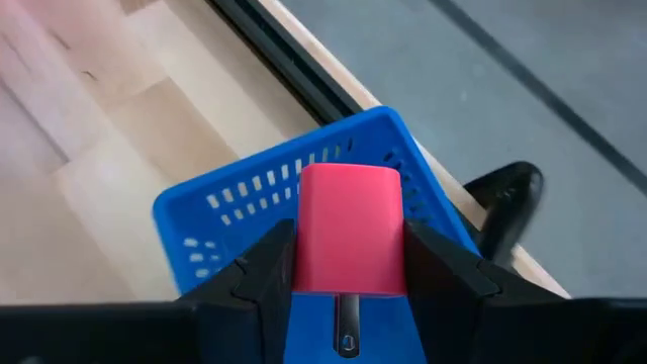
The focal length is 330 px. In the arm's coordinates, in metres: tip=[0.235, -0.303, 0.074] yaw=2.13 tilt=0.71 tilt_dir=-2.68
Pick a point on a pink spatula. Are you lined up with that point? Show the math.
Pink spatula: pixel (348, 228)
Going straight down, the gripper lands at: (354, 239)
Error right in the picture ≈ -0.004 m
Error up in the picture ≈ 0.000 m
Picture right, in the arm's axes = (cos(yaw), sin(yaw)) = (cos(2.13), sin(2.13)) = (-0.531, 0.848)
Picture up, in the arm's axes = (-sin(yaw), cos(yaw)) = (-0.848, -0.531)
Move = error right * picture right + error up * picture up = -0.004 * (-0.531, 0.848) + 0.000 * (-0.848, -0.531) = (0.002, -0.003) m
Target = tip + move = (0.235, -0.303) + (0.002, -0.003) = (0.237, -0.306) m
Length of the move = sqrt(0.002^2 + (-0.003)^2) = 0.004 m
Lined up (within 0.02 m)? 0.004 < 0.02, so yes
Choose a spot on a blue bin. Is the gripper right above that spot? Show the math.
Blue bin: pixel (253, 202)
Going straight down, the gripper lands at: (354, 239)
Error right in the picture ≈ -0.041 m
Error up in the picture ≈ 0.025 m
Picture right, in the arm's axes = (cos(yaw), sin(yaw)) = (cos(2.13), sin(2.13)) = (-0.531, 0.848)
Picture up, in the arm's axes = (-sin(yaw), cos(yaw)) = (-0.848, -0.531)
Move = error right * picture right + error up * picture up = -0.041 * (-0.531, 0.848) + 0.025 * (-0.848, -0.531) = (0.001, -0.048) m
Target = tip + move = (0.235, -0.303) + (0.001, -0.048) = (0.236, -0.351) m
Length of the move = sqrt(0.001^2 + (-0.048)^2) = 0.048 m
Lined up (within 0.02 m)? 0.048 >= 0.02, so no
